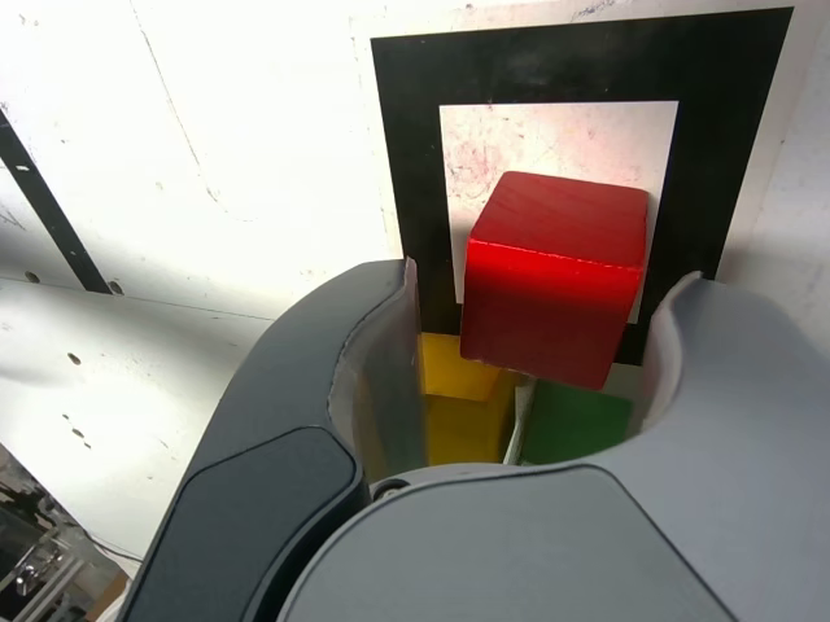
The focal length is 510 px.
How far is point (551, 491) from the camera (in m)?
0.059
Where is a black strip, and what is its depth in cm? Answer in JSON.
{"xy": [35, 180], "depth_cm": 22.7}
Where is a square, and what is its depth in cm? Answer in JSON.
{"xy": [615, 143], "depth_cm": 13.3}
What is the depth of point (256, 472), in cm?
7.1
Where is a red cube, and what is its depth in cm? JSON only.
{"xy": [558, 245], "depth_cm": 11.7}
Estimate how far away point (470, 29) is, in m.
0.128
